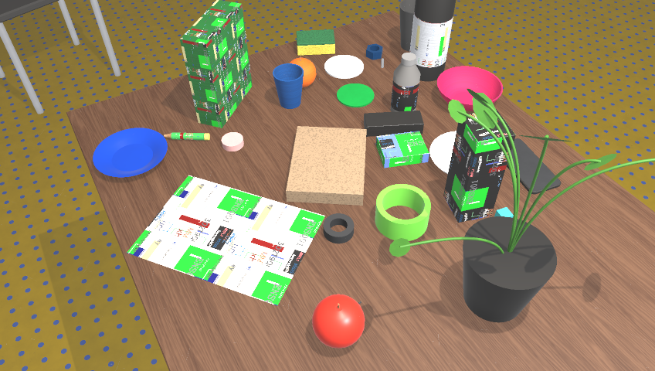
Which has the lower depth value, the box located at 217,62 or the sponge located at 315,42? the box
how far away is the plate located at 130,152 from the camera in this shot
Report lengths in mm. around 1191 millimetres
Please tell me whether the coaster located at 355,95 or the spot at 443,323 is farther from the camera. the coaster located at 355,95
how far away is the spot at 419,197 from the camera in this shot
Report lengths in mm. around 1046 millimetres
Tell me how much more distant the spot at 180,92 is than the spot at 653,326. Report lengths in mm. around 437 millimetres
